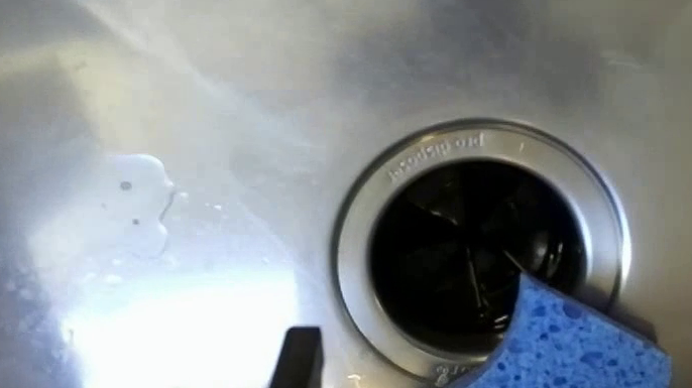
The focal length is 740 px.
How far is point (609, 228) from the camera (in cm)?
29.5
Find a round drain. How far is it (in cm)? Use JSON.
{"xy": [479, 206], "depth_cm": 32.5}
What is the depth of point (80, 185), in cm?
29.5
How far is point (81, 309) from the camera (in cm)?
31.6
